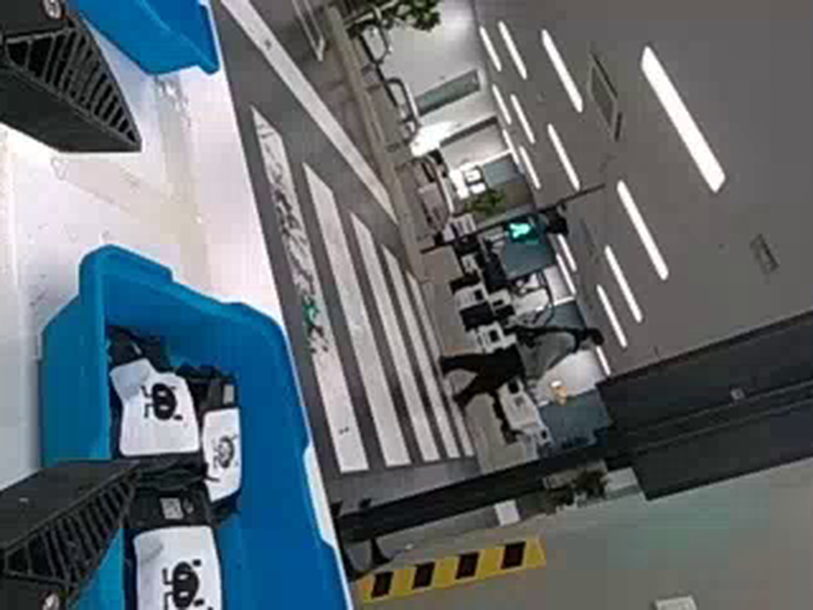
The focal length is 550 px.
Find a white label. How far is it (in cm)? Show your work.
Pixel: (158, 425)
Opposite edges: (151, 368), (160, 454)
Size in the image = √((160 - 151)² + (454 - 368)²) = 86 px
Real size ≈ 5.6 cm
Depth = focal length · real size / size in the image = 550 · 5.6 / 86 = 35.8 cm
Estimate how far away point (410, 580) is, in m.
2.272
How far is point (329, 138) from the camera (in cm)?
522.0
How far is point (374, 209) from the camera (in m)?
6.042
